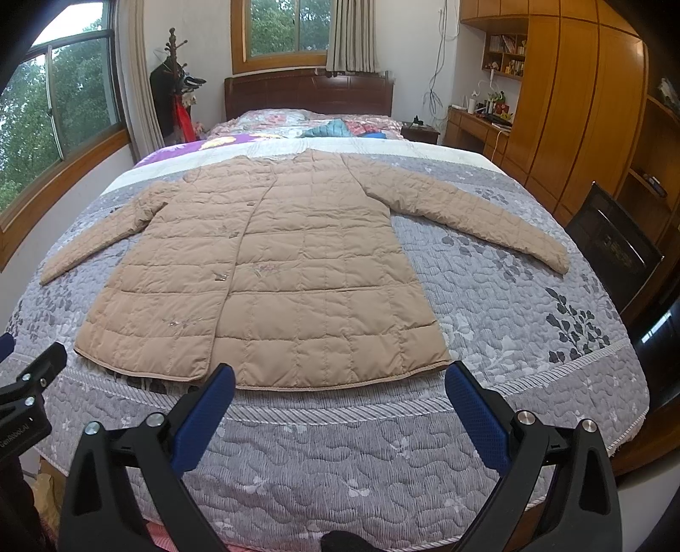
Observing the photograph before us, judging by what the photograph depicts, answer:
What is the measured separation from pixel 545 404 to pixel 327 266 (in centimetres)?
33.7

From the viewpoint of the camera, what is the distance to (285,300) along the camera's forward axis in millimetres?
299

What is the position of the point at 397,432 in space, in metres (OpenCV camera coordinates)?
(0.055, 0.137, 0.224)

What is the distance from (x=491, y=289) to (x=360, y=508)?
33.1 centimetres

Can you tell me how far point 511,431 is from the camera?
61 mm

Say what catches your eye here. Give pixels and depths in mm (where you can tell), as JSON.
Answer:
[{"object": "dark chair", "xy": [612, 251]}, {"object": "grey floral quilt", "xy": [531, 306], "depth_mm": 322}]

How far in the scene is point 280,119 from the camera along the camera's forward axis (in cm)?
198.4

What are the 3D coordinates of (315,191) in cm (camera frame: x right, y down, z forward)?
(-4.9, -18.7, 47.0)

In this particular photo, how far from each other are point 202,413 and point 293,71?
118.09 inches

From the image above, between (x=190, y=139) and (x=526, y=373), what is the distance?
2.660 metres

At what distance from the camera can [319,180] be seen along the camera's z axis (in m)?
0.503

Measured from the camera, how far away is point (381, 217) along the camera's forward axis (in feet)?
1.377

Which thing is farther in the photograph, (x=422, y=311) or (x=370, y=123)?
(x=370, y=123)

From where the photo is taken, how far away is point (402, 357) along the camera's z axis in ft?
0.844

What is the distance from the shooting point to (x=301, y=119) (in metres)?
2.036

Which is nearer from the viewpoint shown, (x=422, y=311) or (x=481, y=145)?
(x=422, y=311)

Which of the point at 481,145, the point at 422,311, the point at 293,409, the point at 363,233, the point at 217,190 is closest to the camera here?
the point at 293,409

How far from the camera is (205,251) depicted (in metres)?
0.354
